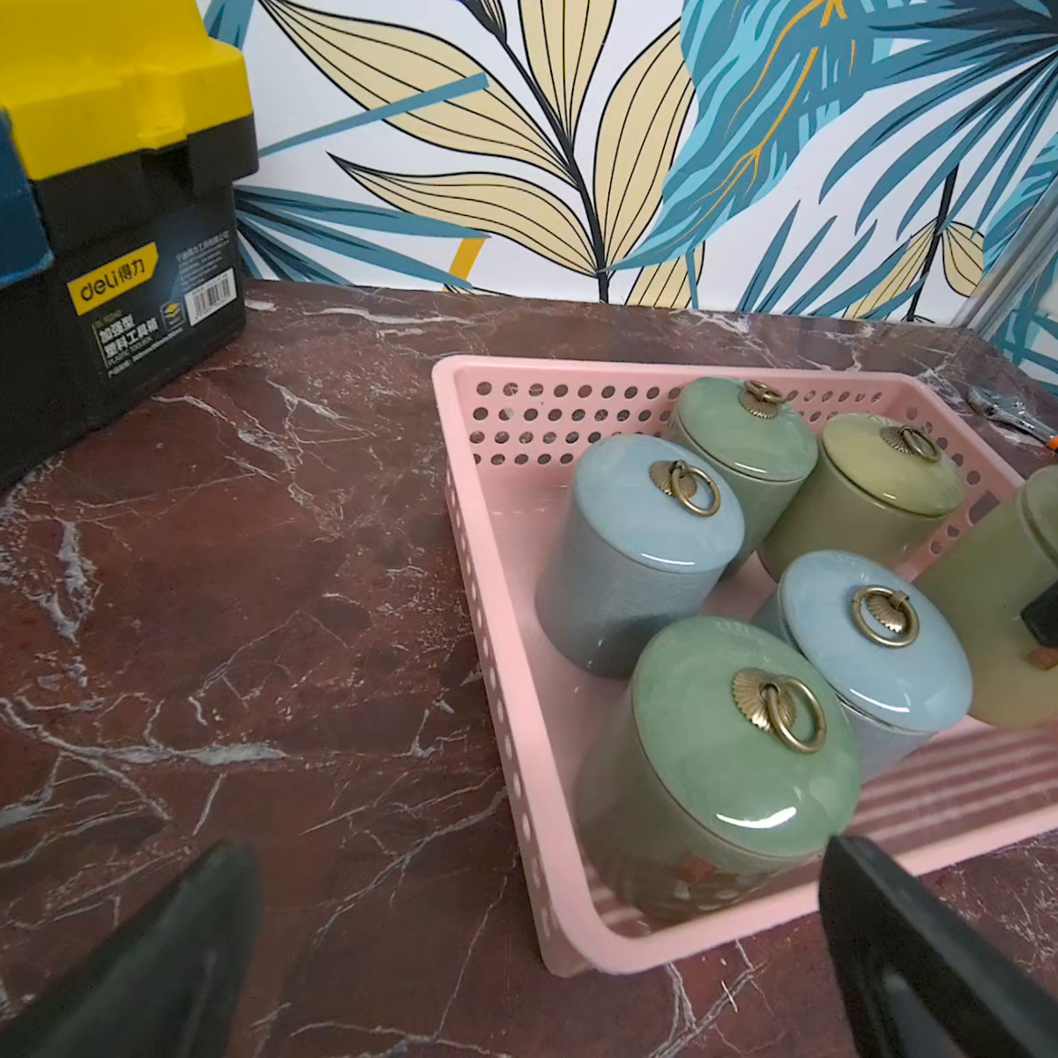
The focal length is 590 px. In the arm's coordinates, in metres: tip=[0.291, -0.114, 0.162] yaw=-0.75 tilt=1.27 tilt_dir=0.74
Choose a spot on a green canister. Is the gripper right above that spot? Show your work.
Green canister: pixel (718, 784)
Going straight down, the gripper lands at: (429, 1024)
Error right in the image ≈ 0.072 m
Error up in the image ≈ 0.043 m
Image right, in the arm's axes = (cos(yaw), sin(yaw)) = (cos(-0.75), sin(-0.75)) = (0.732, -0.682)
Image up, in the arm's axes = (-sin(yaw), cos(yaw)) = (0.682, 0.732)
Move = error right · image right + error up · image up = 0.072 · (0.732, -0.682) + 0.043 · (0.682, 0.732) = (0.082, -0.018) m
Goal = tip + move = (0.291, -0.114) + (0.082, -0.018) = (0.373, -0.132) m
Length of the move = √(0.082² + (-0.018)²) = 0.084 m
Lined up (within 0.02 m)? 0.084 ≥ 0.02, so no
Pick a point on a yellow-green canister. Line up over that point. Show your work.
Yellow-green canister: pixel (883, 487)
Going straight down, the gripper lands at: (429, 1024)
Error right in the image ≈ 0.198 m
Error up in the image ≈ 0.198 m
Image right, in the arm's axes = (cos(yaw), sin(yaw)) = (cos(-0.75), sin(-0.75)) = (0.732, -0.682)
Image up, in the arm's axes = (-sin(yaw), cos(yaw)) = (0.682, 0.732)
Move = error right · image right + error up · image up = 0.198 · (0.732, -0.682) + 0.198 · (0.682, 0.732) = (0.280, 0.010) m
Goal = tip + move = (0.291, -0.114) + (0.280, 0.010) = (0.571, -0.104) m
Length of the move = √(0.280² + 0.010²) = 0.280 m
Lined up already (within 0.02 m)? 0.280 ≥ 0.02, so no
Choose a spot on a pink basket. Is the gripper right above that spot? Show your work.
Pink basket: pixel (989, 787)
Going straight down, the gripper lands at: (429, 1024)
Error right in the image ≈ 0.276 m
Error up in the image ≈ 0.096 m
Image right, in the arm's axes = (cos(yaw), sin(yaw)) = (cos(-0.75), sin(-0.75)) = (0.732, -0.682)
Image up, in the arm's axes = (-sin(yaw), cos(yaw)) = (0.682, 0.732)
Move = error right · image right + error up · image up = 0.276 · (0.732, -0.682) + 0.096 · (0.682, 0.732) = (0.268, -0.118) m
Goal = tip + move = (0.291, -0.114) + (0.268, -0.118) = (0.559, -0.232) m
Length of the move = √(0.268² + (-0.118)²) = 0.293 m
Lined up (within 0.02 m)? 0.293 ≥ 0.02, so no
